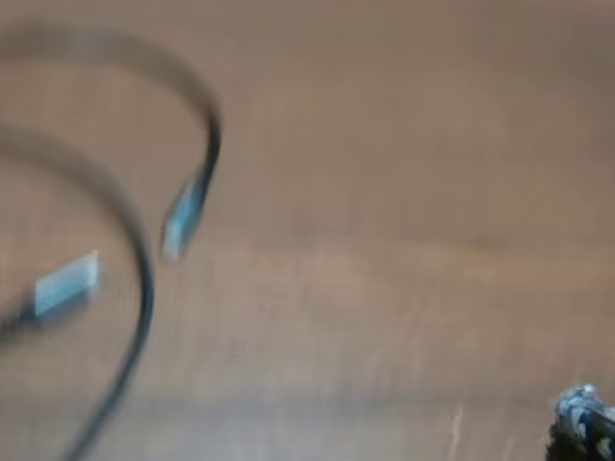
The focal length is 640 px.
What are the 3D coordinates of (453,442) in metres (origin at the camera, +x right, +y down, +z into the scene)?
(0.052, 0.076, 0.240)

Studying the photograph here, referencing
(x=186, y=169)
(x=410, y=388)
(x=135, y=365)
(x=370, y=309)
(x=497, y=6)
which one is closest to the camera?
(x=135, y=365)

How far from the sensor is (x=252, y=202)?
0.30 m

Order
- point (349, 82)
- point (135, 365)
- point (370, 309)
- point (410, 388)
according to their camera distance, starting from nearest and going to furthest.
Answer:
point (135, 365), point (410, 388), point (370, 309), point (349, 82)

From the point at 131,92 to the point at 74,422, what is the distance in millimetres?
184

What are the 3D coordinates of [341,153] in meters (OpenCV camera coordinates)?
(0.017, -0.041, 0.339)

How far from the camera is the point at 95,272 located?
0.24 metres

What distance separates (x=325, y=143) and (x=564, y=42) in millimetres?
274

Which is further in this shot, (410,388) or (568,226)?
(568,226)

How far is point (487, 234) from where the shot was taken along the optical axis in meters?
0.33

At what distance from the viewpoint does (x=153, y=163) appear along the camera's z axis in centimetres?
29.6

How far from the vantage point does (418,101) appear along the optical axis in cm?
39.6

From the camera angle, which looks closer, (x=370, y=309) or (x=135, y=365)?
(x=135, y=365)

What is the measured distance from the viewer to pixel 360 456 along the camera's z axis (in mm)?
225

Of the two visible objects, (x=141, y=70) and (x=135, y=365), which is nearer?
(x=135, y=365)

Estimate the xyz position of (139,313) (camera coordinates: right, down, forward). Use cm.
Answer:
(-6.3, 3.1, 23.8)

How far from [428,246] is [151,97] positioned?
159 millimetres

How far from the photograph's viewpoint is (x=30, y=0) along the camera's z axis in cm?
36.3

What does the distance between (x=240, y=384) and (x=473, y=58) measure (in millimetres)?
317

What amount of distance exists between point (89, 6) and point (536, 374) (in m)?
0.31

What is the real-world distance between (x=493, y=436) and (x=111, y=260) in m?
0.16

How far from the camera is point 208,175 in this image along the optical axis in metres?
0.30

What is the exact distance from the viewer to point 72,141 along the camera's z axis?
0.956 ft
